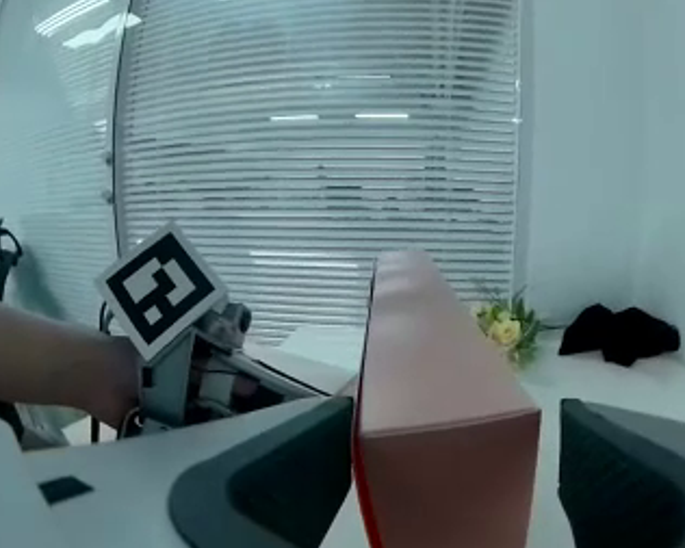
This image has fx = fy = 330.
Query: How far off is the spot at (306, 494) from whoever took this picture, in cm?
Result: I'd say 7.6 centimeters.
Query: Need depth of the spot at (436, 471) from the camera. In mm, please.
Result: Depth: 75 millimeters.
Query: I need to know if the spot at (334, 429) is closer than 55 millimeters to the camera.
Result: No
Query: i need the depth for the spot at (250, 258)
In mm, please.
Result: 839 millimeters from the camera.
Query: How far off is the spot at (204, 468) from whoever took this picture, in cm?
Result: 5.9 centimeters, roughly.
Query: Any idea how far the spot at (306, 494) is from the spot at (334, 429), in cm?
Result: 1.8 centimeters
